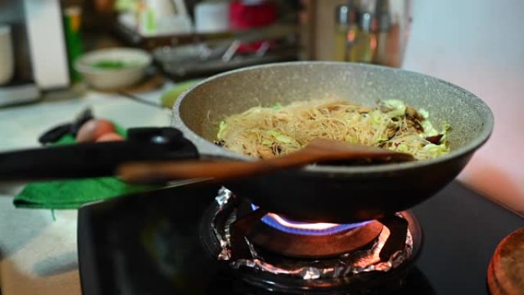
Measure longest side of the white bowl @ column 115, row 72. Answer in a sentence. Taking its longest dimension, the white bowl @ column 115, row 72 measures about 13 cm.
Depth comparison between the white bowl @ column 115, row 72 and the wooden spatula @ column 257, row 166: which is farther? Answer in a sentence. Of the white bowl @ column 115, row 72 and the wooden spatula @ column 257, row 166, the more remote from the camera is the white bowl.
